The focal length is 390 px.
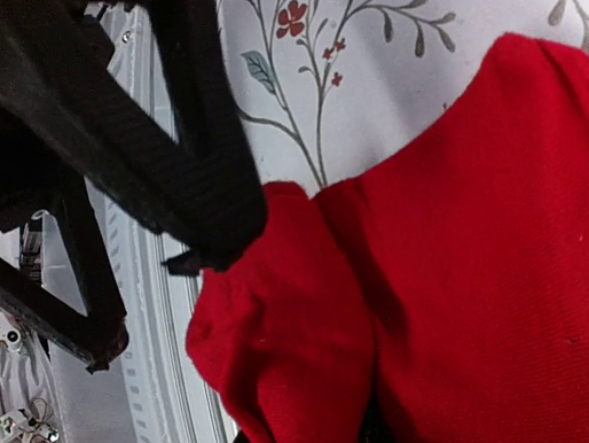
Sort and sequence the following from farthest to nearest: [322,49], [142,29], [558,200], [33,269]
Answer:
[33,269]
[142,29]
[322,49]
[558,200]

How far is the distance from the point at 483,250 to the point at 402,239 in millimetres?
19

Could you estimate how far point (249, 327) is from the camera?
0.081 meters

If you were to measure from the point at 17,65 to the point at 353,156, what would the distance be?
0.082m

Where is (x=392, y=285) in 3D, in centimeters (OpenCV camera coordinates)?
(2.2, 1.4, 8.5)

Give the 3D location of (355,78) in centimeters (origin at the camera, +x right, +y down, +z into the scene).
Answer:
(1.7, -4.0, 10.3)

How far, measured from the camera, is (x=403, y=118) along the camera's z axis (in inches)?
3.61

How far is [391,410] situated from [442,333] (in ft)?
0.073

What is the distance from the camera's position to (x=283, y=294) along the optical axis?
0.082 m

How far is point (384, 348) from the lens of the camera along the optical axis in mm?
83

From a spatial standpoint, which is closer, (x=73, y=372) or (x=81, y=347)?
(x=81, y=347)

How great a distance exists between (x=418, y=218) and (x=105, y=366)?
0.097 metres

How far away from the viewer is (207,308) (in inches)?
3.51

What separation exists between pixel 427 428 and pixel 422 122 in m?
0.071

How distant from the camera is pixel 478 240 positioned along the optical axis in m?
0.072

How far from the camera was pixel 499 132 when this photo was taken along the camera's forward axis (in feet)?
0.231

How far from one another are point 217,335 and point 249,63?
0.102 m

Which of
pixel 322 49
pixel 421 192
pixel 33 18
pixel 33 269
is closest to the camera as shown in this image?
pixel 33 18

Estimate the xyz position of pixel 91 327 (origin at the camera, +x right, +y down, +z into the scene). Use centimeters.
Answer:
(-6.0, 3.1, 10.2)

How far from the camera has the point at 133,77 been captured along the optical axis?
0.228m

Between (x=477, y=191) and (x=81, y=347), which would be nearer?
(x=477, y=191)

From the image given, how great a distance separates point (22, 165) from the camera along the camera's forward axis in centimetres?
11.3
